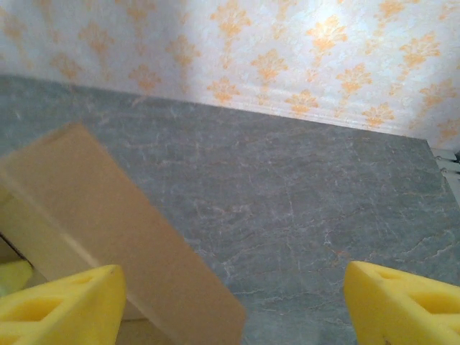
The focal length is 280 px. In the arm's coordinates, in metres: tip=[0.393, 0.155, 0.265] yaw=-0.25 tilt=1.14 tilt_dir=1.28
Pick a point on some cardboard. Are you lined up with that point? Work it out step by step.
Cardboard: pixel (74, 213)
Going straight down, the gripper lands at: (220, 323)
Offset right in the picture ≈ -0.065 m
Offset up in the picture ≈ 0.027 m
Picture right, in the arm's axes = (cos(yaw), sin(yaw)) = (cos(-0.25), sin(-0.25)) = (0.969, -0.247)
Picture up, in the arm's axes = (-sin(yaw), cos(yaw)) = (0.247, 0.969)
Move = offset right × picture right + offset up × picture up = -0.065 × (0.969, -0.247) + 0.027 × (0.247, 0.969) = (-0.056, 0.042) m
Goal = tip + move = (0.393, 0.155) + (-0.056, 0.042) = (0.337, 0.197) m
Length of the move = √((-0.056)² + 0.042²) = 0.070 m
Lined up (within 0.02 m)? 0.070 ≥ 0.02, so no
